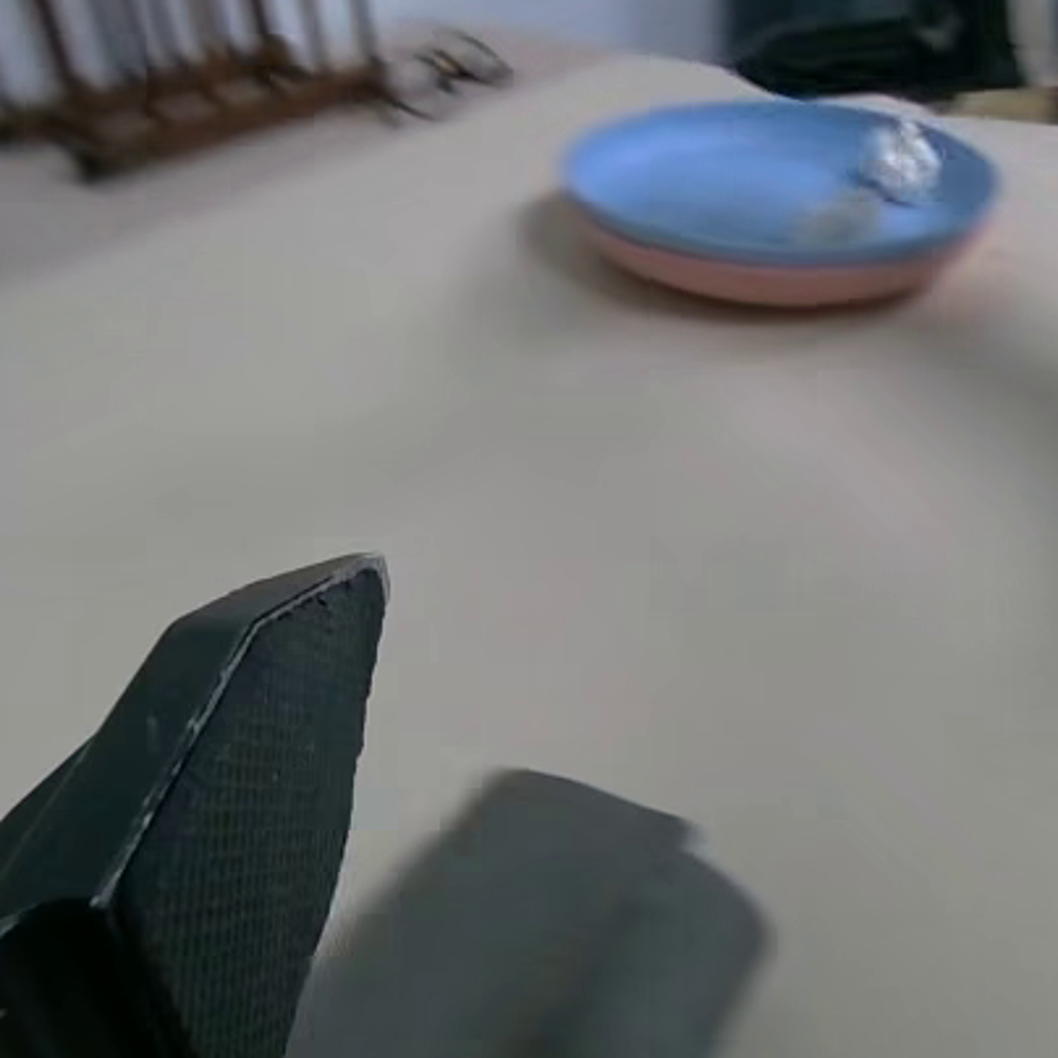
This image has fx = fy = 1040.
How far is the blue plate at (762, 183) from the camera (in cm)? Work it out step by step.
Real span ≈ 18.8 cm
Edges: (566, 183), (996, 183)
Apparent span = 996 - 566 = 430 px
Depth = focal length · real span / apparent span = 1040 · 18.8 / 430 = 45.5 cm
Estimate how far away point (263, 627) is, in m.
0.075
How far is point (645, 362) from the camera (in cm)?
38.0
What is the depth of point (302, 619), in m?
0.082
